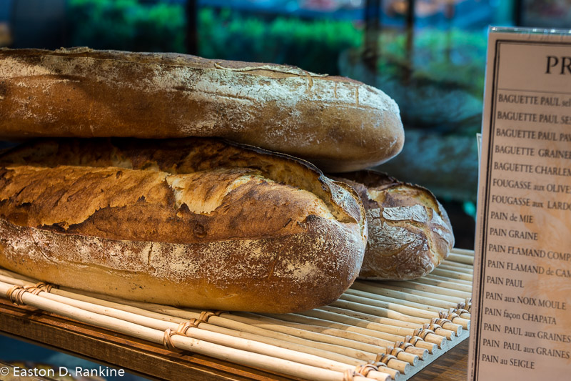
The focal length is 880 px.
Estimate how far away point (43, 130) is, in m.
0.832
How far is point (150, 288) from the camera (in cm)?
76.8
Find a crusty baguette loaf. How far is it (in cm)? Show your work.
Location: (400, 226)
Edges: (369, 171), (425, 274)
Span in pixels = √((425 − 369)² + (274 − 171)²) = 117 px
Real span ≈ 11.0 cm
Depth = focal length × real span / span in pixels = 880 × 11.0 / 117 = 82.7 cm
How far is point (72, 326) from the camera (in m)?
0.762
